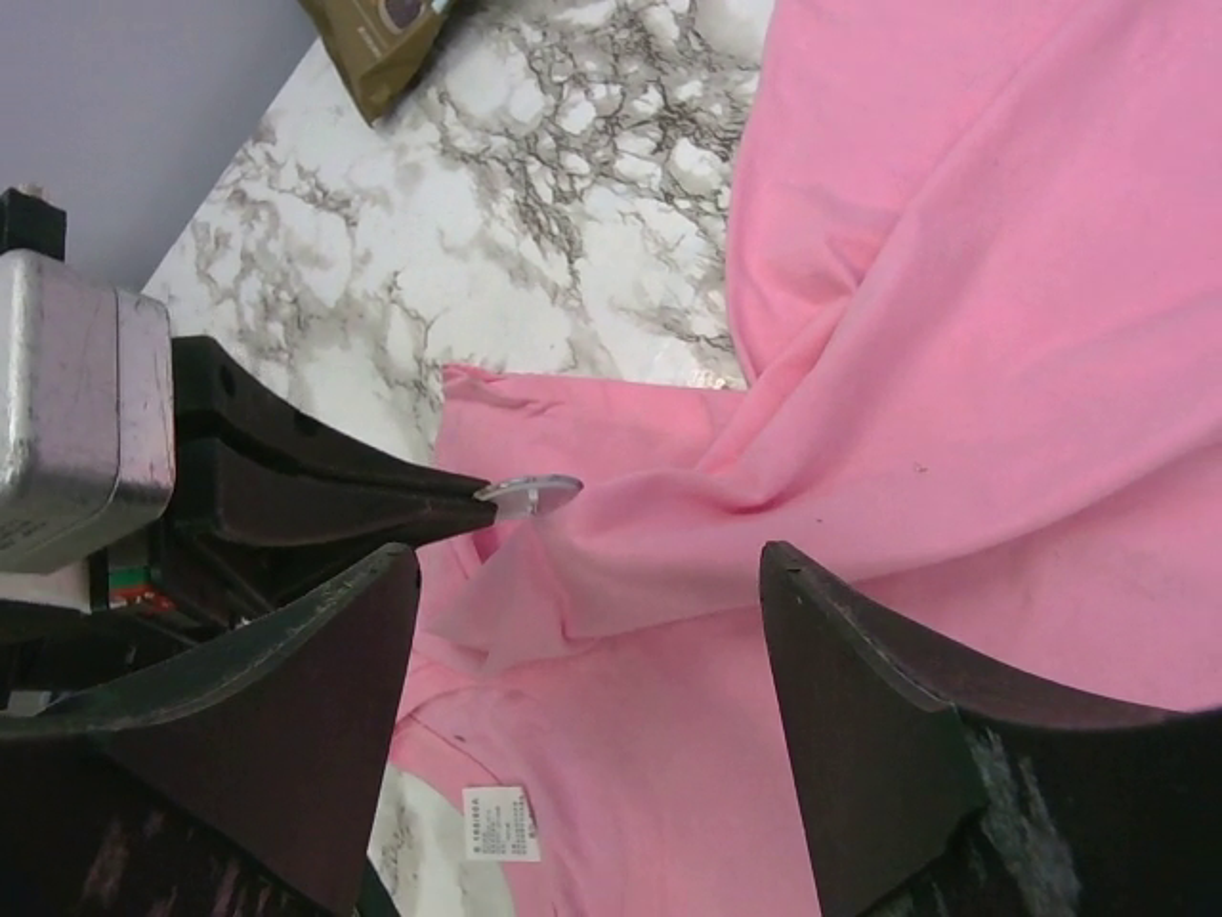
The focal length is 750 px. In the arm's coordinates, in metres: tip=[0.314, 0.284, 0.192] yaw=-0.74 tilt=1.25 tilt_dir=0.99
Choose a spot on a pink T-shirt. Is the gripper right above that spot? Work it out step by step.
Pink T-shirt: at (955, 287)
Going straight down, the gripper lands at: (798, 641)
Offset right in the picture ~ 0.079 m
Offset up in the picture ~ 0.134 m
Picture right, in the arm's axes = (cos(yaw), sin(yaw)) = (cos(-0.74), sin(-0.74)) = (0.738, -0.674)
Picture up, in the arm's axes = (-sin(yaw), cos(yaw)) = (0.674, 0.738)
Move = offset right * picture right + offset up * picture up = 0.079 * (0.738, -0.674) + 0.134 * (0.674, 0.738) = (0.149, 0.046) m
New position = tip + move = (0.314, 0.284) + (0.149, 0.046) = (0.463, 0.330) m
Distance to move = sqrt(0.149**2 + 0.046**2) = 0.156 m
Lined up (within 0.02 m)? 0.156 >= 0.02, so no
